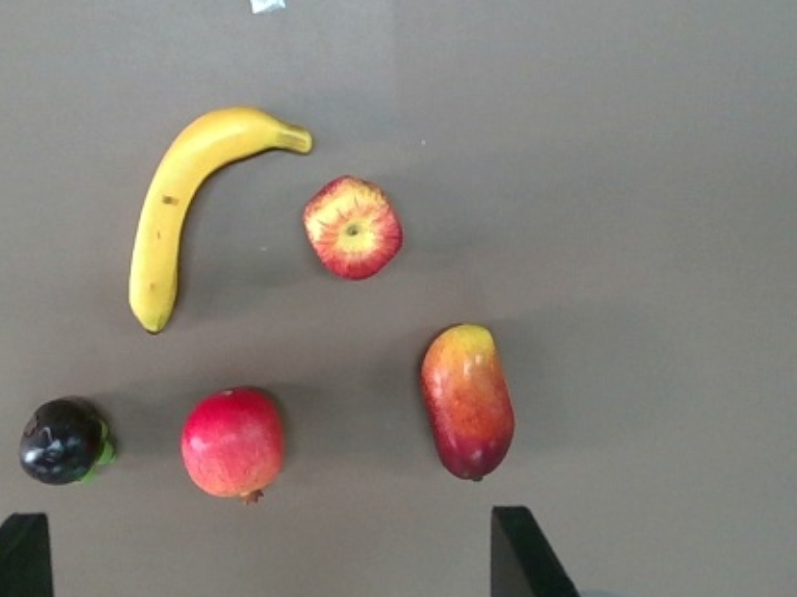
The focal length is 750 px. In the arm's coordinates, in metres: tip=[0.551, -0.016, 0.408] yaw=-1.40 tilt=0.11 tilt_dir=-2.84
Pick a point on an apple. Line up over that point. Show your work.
Apple: at (353, 230)
Spot straight below the gripper: (302, 220)
Error right in the image: about 0.036 m
Error up in the image: about 0.002 m
Image right, in the arm's axes = (cos(yaw), sin(yaw)) = (cos(-1.40), sin(-1.40)) = (0.170, -0.985)
Image up, in the arm's axes = (-sin(yaw), cos(yaw)) = (0.985, 0.170)
Move = error right * image right + error up * image up = 0.036 * (0.170, -0.985) + 0.002 * (0.985, 0.170) = (0.008, -0.035) m
New position = tip + move = (0.551, -0.016) + (0.008, -0.035) = (0.559, -0.051) m
Distance to move = sqrt(0.008^2 + (-0.035)^2) = 0.036 m
Lined up already (within 0.02 m)? 0.036 >= 0.02, so no
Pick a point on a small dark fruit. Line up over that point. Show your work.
Small dark fruit: at (62, 445)
Spot straight below the gripper: (302, 220)
Error right in the image: about -0.180 m
Error up in the image: about -0.155 m
Image right, in the arm's axes = (cos(yaw), sin(yaw)) = (cos(-1.40), sin(-1.40)) = (0.170, -0.985)
Image up, in the arm's axes = (-sin(yaw), cos(yaw)) = (0.985, 0.170)
Move = error right * image right + error up * image up = -0.180 * (0.170, -0.985) + (-0.155) * (0.985, 0.170) = (-0.183, 0.151) m
New position = tip + move = (0.551, -0.016) + (-0.183, 0.151) = (0.368, 0.135) m
Distance to move = sqrt((-0.183)^2 + 0.151^2) = 0.237 m
Lined up already (within 0.02 m)? 0.237 >= 0.02, so no
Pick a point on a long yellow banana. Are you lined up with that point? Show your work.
Long yellow banana: at (233, 133)
Spot straight below the gripper: (302, 220)
Error right in the image: about -0.046 m
Error up in the image: about 0.068 m
Image right, in the arm's axes = (cos(yaw), sin(yaw)) = (cos(-1.40), sin(-1.40)) = (0.170, -0.985)
Image up, in the arm's axes = (-sin(yaw), cos(yaw)) = (0.985, 0.170)
Move = error right * image right + error up * image up = -0.046 * (0.170, -0.985) + 0.068 * (0.985, 0.170) = (0.059, 0.057) m
New position = tip + move = (0.551, -0.016) + (0.059, 0.057) = (0.610, 0.041) m
Distance to move = sqrt(0.059^2 + 0.057^2) = 0.082 m
Lined up (within 0.02 m)? 0.082 >= 0.02, so no
